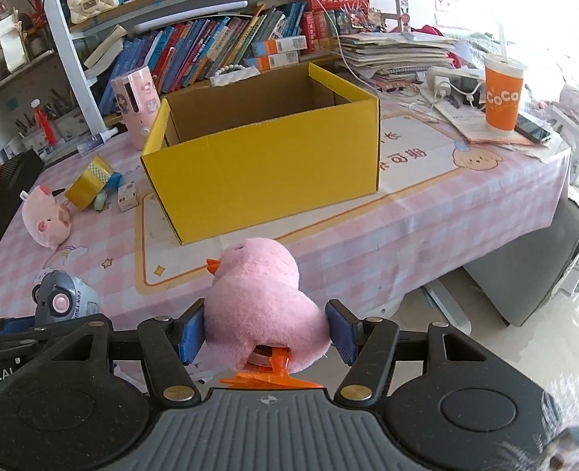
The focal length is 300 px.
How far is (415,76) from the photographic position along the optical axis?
25.07 inches

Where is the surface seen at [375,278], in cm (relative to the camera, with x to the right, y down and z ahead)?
(11.0, 5.4, 37.3)

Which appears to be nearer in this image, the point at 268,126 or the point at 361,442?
the point at 361,442

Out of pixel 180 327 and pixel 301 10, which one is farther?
pixel 301 10

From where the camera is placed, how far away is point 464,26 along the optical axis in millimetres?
1072

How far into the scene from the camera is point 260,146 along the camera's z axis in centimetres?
28.2

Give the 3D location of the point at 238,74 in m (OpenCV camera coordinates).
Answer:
(-0.120, -0.400, 0.670)

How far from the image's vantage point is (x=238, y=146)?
275 mm

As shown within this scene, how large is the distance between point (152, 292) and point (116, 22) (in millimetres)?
777

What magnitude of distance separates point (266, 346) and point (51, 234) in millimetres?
402

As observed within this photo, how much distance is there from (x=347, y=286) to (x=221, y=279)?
255mm

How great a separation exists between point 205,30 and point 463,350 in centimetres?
87.2

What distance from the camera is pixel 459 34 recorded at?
107.3cm

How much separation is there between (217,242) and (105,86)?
685 millimetres

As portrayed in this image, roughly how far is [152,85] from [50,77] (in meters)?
0.615

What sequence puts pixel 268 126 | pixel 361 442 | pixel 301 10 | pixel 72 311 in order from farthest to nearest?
pixel 301 10 > pixel 268 126 > pixel 72 311 > pixel 361 442

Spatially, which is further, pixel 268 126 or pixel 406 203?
pixel 406 203

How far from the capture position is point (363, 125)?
0.290 metres

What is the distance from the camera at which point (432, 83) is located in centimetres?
56.4

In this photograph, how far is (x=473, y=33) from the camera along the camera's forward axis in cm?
110.4

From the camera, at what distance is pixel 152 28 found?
59.3cm

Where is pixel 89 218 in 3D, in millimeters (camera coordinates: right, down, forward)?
(-312, -27, 401)

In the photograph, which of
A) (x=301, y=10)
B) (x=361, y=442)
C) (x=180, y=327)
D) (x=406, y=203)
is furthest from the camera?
(x=301, y=10)
